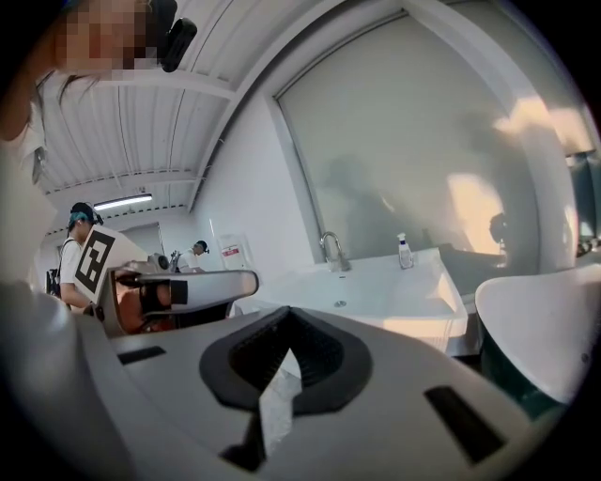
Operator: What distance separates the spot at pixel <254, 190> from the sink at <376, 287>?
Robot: roughly 128.5 centimetres
